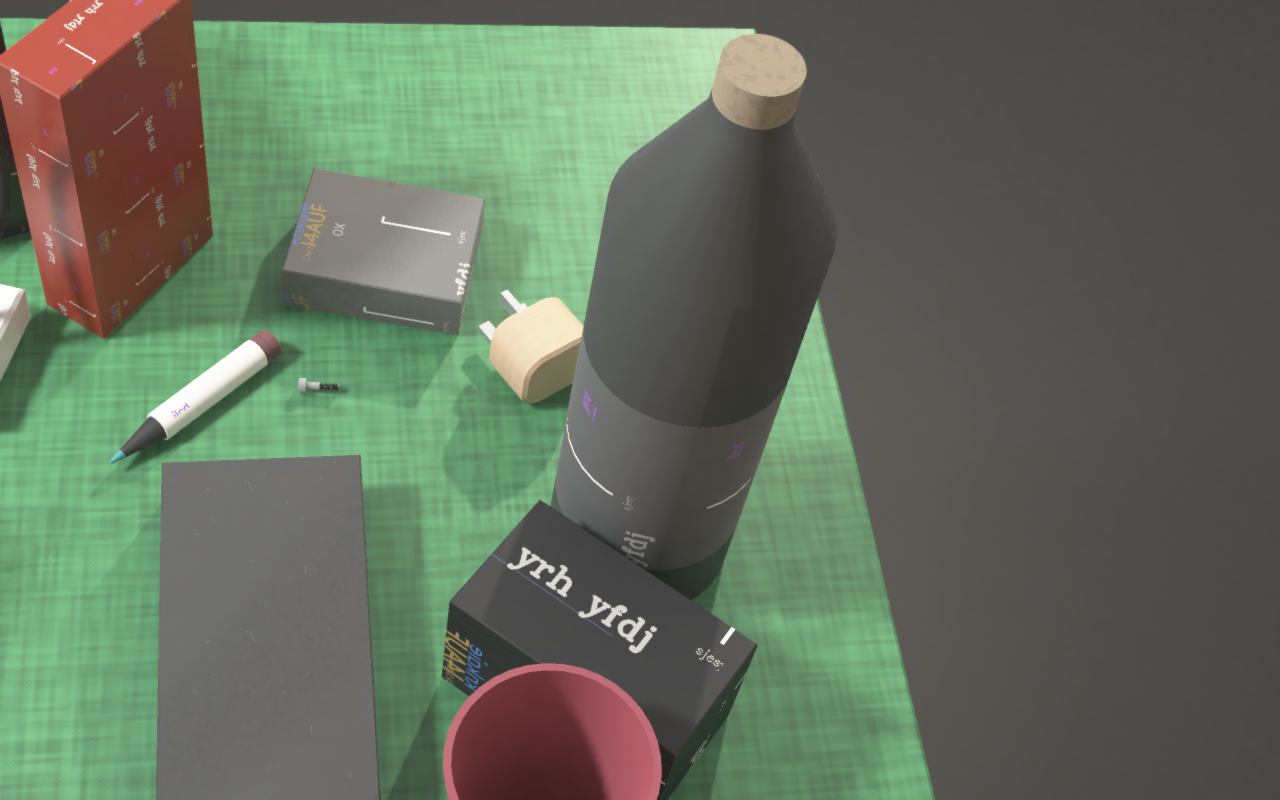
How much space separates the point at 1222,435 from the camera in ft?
6.939

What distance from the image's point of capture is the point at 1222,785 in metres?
1.843

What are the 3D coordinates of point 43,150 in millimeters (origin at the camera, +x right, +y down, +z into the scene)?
(-262, -110, 770)

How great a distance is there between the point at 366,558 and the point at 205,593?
72mm

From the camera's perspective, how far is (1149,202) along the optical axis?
2.326 meters

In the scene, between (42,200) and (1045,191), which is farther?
(1045,191)

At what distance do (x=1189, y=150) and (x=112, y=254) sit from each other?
1.875 m

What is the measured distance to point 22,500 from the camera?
0.811m

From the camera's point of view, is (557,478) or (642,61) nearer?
(557,478)

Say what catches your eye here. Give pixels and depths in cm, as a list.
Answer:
- bolt [315, 386]: 86.4 cm
- box [383, 251]: 88.9 cm

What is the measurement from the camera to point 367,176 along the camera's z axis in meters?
0.954

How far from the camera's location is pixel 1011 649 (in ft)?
6.241

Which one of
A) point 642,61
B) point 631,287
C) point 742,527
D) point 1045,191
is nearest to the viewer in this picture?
point 631,287

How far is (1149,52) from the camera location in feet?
8.204

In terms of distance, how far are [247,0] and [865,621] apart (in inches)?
67.74

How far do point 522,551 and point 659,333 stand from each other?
14.2 cm

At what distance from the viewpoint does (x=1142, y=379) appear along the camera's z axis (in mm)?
2148

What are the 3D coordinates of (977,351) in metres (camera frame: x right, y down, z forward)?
(0.412, -0.059, 2.137)
